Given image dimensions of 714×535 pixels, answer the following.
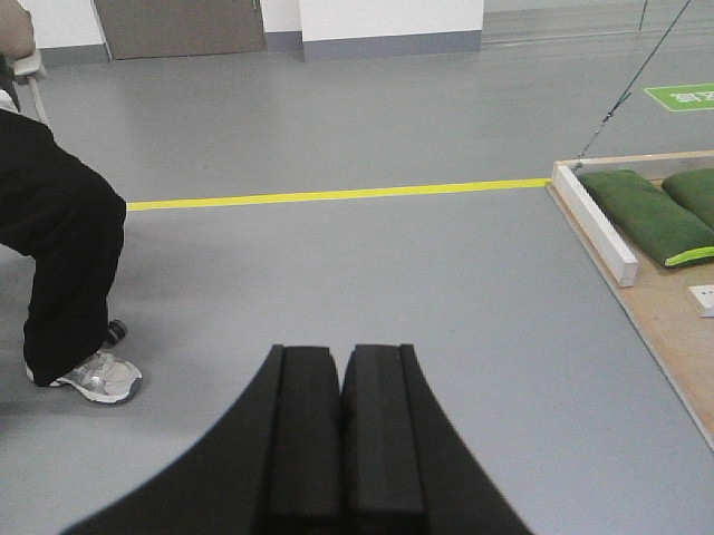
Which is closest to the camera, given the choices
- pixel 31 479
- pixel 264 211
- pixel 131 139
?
pixel 31 479

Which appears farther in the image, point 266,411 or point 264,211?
point 264,211

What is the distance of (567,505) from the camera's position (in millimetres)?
984

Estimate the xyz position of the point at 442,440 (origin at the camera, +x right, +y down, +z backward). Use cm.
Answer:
(1.8, 3.6, -10.1)

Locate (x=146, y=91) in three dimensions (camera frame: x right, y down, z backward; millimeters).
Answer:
(-1011, -782, -2859)

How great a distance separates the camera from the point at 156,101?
2.731 metres

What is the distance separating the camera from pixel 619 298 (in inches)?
54.44

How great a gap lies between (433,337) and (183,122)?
1697 mm

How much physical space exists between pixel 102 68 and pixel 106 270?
8.256 ft

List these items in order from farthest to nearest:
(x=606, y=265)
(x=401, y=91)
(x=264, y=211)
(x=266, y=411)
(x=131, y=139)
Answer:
(x=401, y=91) > (x=131, y=139) > (x=264, y=211) > (x=606, y=265) > (x=266, y=411)

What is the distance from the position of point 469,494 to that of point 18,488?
1.272m

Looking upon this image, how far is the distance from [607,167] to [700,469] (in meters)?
1.017

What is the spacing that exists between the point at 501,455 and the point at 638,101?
191.1cm

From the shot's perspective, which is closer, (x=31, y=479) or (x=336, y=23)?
(x=31, y=479)

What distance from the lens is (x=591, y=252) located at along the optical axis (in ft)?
5.078

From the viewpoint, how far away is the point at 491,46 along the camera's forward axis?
307.2 cm

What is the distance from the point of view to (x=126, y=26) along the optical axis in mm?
3205

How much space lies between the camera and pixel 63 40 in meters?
3.238

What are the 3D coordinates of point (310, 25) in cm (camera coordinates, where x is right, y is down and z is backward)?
(-17.3, -117.5, -297.3)

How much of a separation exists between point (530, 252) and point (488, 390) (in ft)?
1.731

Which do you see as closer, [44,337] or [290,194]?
[44,337]

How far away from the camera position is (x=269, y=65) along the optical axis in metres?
3.061

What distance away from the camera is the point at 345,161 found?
2110 millimetres
